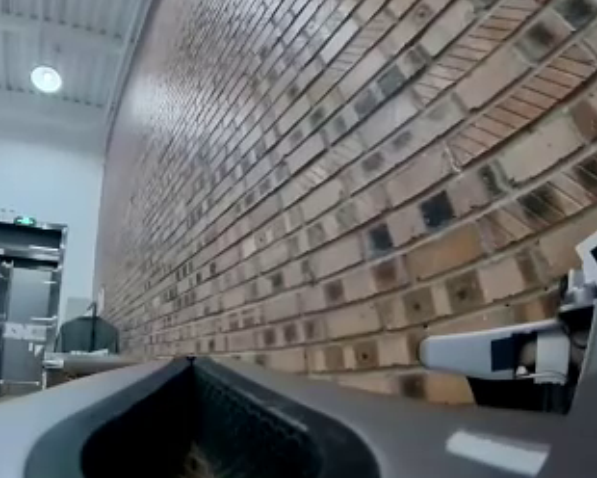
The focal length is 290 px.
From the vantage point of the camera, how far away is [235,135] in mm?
902

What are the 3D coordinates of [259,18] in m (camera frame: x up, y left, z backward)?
(0.746, 0.079, -0.851)

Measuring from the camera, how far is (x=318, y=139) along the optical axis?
64.6 centimetres

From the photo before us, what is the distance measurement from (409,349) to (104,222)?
361.4cm

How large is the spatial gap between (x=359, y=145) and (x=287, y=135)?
22.1 centimetres

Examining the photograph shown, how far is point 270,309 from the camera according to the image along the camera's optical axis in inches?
27.72

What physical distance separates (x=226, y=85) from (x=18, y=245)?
158.15 inches

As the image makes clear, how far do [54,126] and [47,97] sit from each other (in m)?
0.72

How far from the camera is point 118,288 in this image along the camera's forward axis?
77.88 inches

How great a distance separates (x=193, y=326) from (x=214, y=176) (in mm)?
550

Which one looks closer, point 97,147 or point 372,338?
point 372,338

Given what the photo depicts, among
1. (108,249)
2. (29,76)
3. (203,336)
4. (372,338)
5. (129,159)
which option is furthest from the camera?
(29,76)

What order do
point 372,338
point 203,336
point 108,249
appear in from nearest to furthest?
1. point 372,338
2. point 203,336
3. point 108,249

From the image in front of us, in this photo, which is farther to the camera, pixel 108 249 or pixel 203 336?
pixel 108 249

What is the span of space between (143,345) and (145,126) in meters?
1.64

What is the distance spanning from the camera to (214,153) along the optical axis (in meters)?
1.00

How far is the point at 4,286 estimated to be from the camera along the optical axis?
8.205ft

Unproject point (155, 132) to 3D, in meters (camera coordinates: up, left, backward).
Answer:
(0.726, 0.910, -1.684)

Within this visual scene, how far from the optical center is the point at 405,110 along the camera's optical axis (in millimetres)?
503

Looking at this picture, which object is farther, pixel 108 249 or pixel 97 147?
pixel 97 147

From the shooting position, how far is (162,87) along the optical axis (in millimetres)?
1687

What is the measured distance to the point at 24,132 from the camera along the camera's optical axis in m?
3.08

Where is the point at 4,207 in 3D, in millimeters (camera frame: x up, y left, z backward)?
(425, 4032, -2663)
